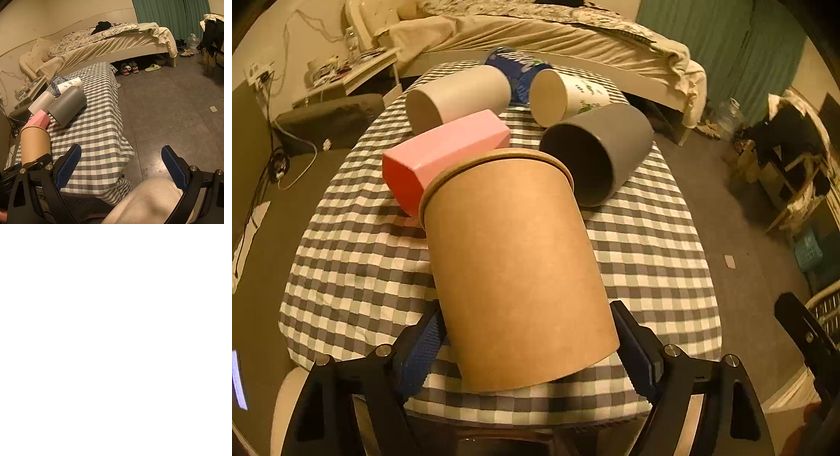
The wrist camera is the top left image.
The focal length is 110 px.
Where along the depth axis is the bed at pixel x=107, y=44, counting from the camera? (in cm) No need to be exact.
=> 108 cm
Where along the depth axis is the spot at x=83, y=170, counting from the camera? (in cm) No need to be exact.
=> 17 cm
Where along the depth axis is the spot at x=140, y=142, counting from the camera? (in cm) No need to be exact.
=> 70 cm
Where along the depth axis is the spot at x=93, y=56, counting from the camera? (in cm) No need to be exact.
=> 117 cm
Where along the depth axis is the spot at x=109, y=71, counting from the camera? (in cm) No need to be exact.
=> 45 cm
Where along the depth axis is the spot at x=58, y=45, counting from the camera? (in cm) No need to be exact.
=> 129 cm
